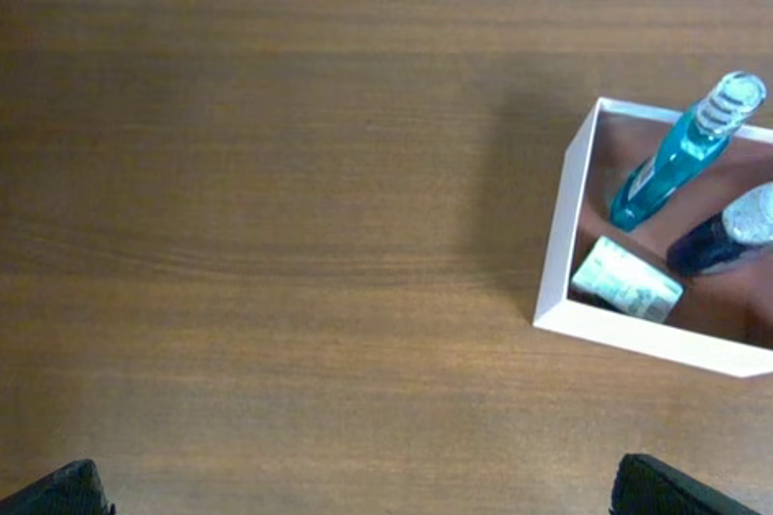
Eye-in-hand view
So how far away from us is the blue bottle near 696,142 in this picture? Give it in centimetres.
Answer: The blue bottle near 696,142 sits about 39.8 cm away.
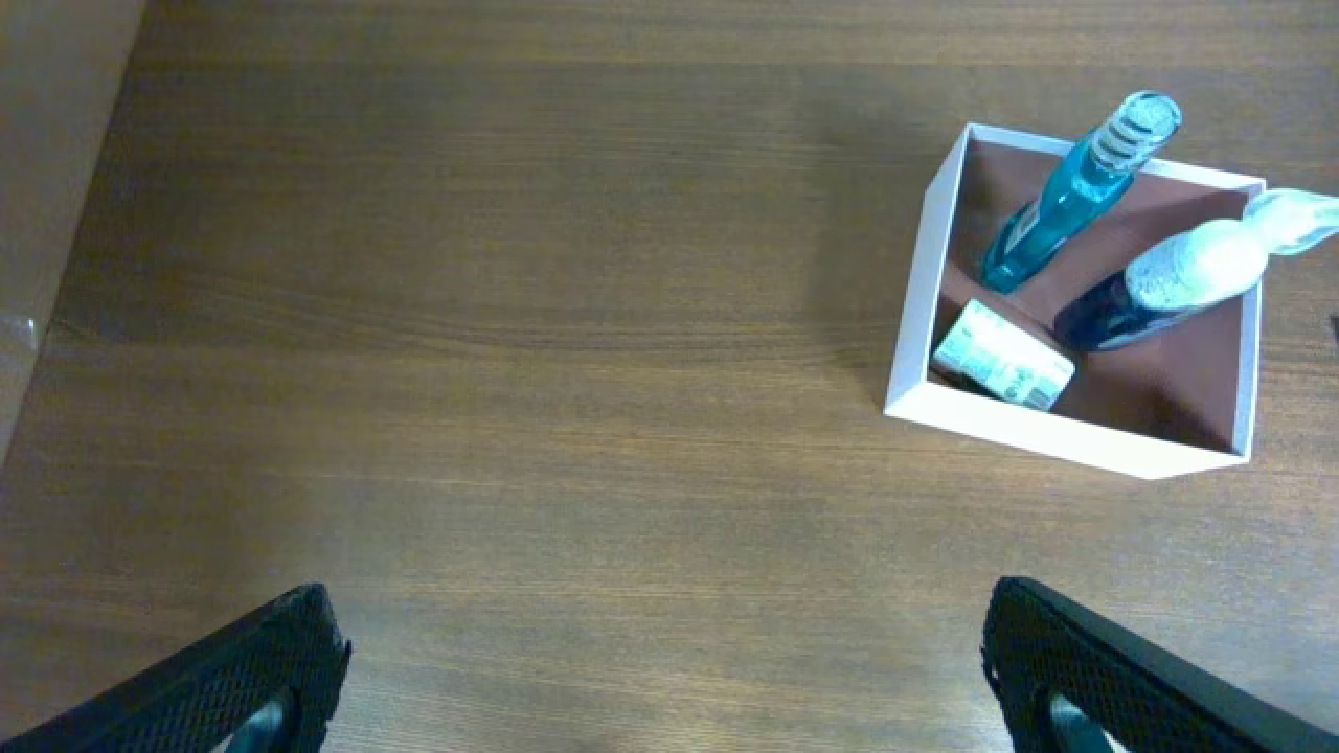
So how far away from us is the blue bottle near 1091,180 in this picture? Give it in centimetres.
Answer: The blue bottle near 1091,180 sits about 39.8 cm away.
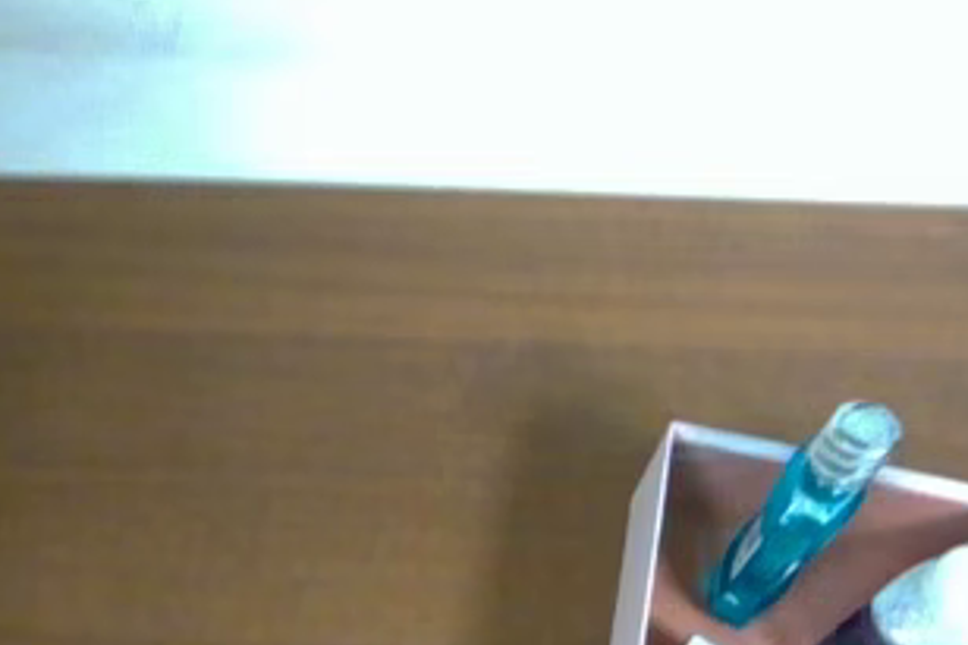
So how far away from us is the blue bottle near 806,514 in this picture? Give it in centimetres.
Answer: The blue bottle near 806,514 sits about 50.4 cm away.
